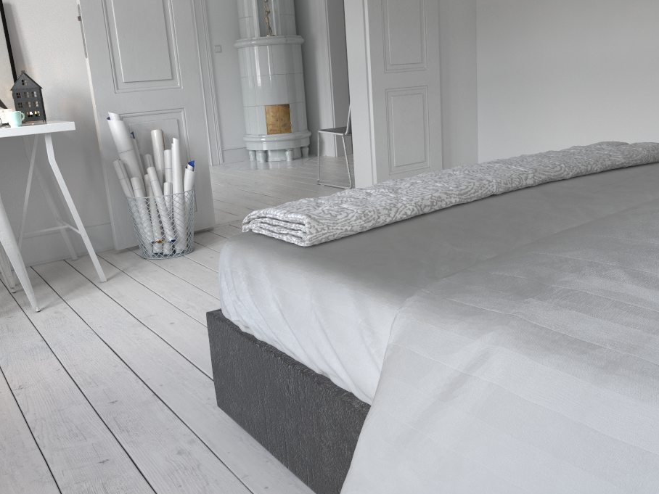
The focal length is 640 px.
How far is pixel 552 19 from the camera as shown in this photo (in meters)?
4.55

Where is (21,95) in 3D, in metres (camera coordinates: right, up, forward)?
(-1.48, 0.73, 3.07)

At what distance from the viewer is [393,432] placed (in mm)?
947

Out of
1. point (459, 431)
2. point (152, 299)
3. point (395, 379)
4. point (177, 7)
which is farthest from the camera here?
point (177, 7)

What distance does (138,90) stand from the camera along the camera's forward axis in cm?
358

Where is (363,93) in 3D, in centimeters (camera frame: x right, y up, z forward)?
(25, 111, 466)

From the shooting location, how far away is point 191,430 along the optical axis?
174cm

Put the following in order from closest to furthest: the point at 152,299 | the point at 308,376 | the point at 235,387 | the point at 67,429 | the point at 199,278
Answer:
1. the point at 308,376
2. the point at 235,387
3. the point at 67,429
4. the point at 152,299
5. the point at 199,278

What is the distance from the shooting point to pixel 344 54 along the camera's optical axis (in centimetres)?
709

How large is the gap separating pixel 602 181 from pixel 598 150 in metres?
0.34

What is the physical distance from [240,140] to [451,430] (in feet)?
22.5

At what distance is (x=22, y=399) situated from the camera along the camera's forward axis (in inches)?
77.8

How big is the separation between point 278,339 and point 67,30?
110 inches

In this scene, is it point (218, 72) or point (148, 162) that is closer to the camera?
point (148, 162)

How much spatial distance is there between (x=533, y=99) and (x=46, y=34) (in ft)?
11.0

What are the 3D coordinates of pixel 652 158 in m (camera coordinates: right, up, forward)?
(1.04, 0.28, 2.07)

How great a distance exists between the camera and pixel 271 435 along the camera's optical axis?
151cm

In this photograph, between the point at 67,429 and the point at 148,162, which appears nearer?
the point at 67,429

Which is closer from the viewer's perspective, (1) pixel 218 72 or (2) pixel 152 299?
(2) pixel 152 299

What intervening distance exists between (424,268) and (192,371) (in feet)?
3.79

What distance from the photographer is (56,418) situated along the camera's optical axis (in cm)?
184

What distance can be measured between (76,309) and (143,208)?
2.55ft

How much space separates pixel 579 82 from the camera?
4.48 metres
